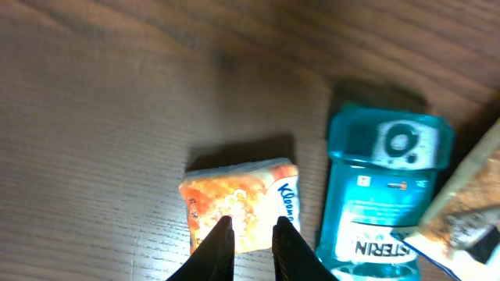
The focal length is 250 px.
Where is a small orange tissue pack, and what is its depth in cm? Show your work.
Position in the image: (238, 200)
Edges: (187, 217), (298, 199)
Size in the image = sqrt((298 - 187)**2 + (217 - 199)**2) = 112 px
Actual size ~ 6.7 cm
Depth = focal length * actual size / size in the image = 250 * 6.7 / 112 = 15.0 cm
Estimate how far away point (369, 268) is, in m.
0.16
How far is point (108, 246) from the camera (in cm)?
17.2
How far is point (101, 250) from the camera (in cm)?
17.2
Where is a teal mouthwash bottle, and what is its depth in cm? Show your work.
Position in the image: (387, 195)
Edges: (327, 189), (429, 203)
Size in the image = sqrt((429 - 327)**2 + (203 - 189)**2) = 103 px
Actual size ~ 6.3 cm
Depth = focal length * actual size / size in the image = 250 * 6.3 / 103 = 15.3 cm
